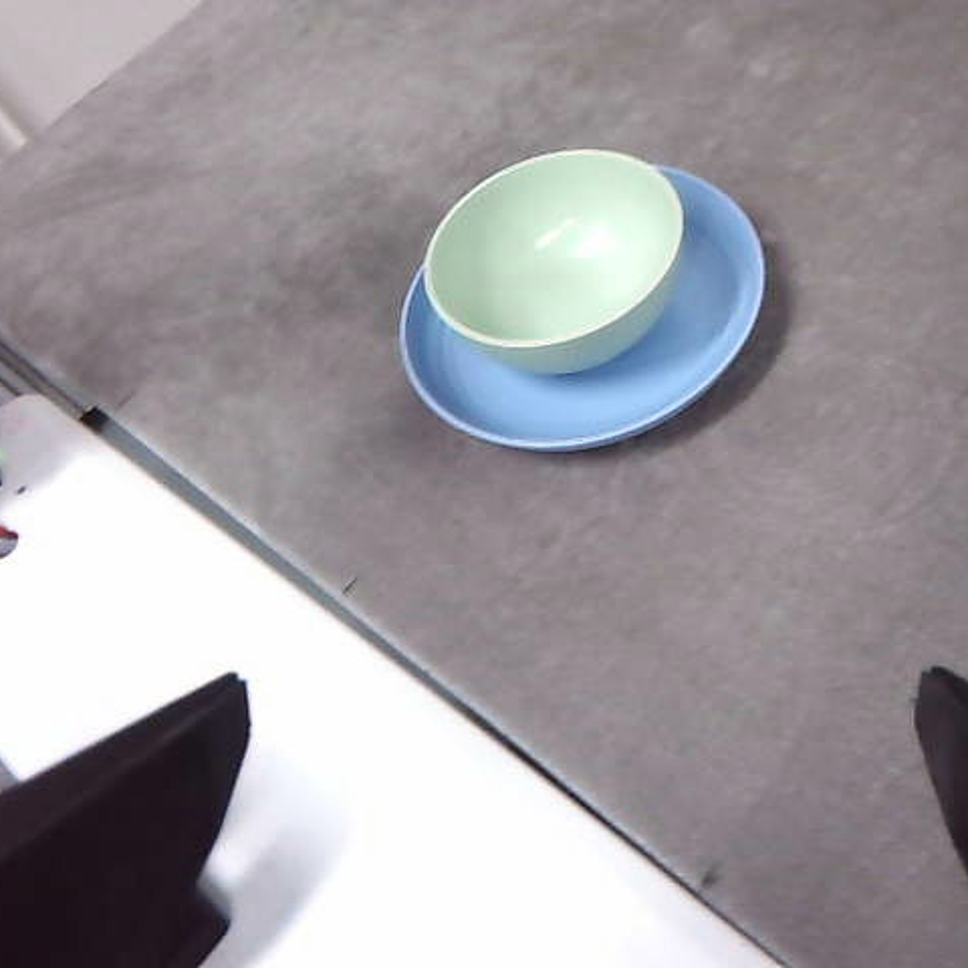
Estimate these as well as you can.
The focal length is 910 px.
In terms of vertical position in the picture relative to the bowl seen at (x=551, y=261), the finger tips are further down.
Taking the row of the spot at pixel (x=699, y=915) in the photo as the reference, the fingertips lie above it.
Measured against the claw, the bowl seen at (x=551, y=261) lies left.
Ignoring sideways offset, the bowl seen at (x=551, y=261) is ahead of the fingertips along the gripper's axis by 16.8 inches.
